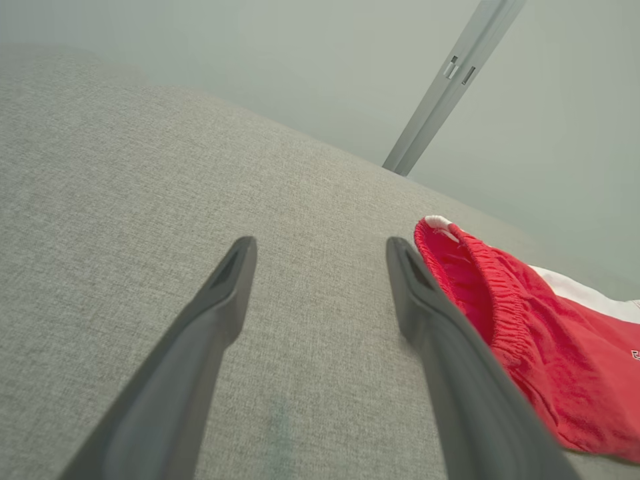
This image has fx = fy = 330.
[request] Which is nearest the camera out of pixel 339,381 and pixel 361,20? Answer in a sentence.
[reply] Looking at pixel 339,381 and pixel 361,20, the camera sits closer to pixel 339,381.
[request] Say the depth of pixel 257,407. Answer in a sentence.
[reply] Looking through the camera, pixel 257,407 is about 148 mm away.
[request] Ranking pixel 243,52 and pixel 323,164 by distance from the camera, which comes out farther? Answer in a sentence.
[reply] Of pixel 243,52 and pixel 323,164, the one sitting further away is pixel 243,52.
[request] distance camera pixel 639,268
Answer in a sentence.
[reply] Pixel 639,268 appears at a camera distance of 862 mm.
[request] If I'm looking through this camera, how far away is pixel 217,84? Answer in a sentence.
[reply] The photo places pixel 217,84 at a depth of 646 mm.
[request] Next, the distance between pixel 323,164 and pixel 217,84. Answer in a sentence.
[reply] The 3D distance between pixel 323,164 and pixel 217,84 comes to 442 mm.
